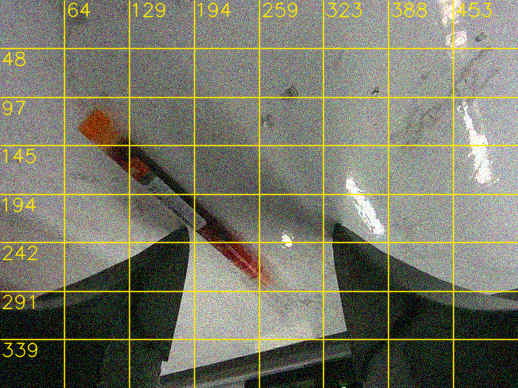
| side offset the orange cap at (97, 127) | left: 5 cm |
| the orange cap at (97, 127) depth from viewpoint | 10 cm |
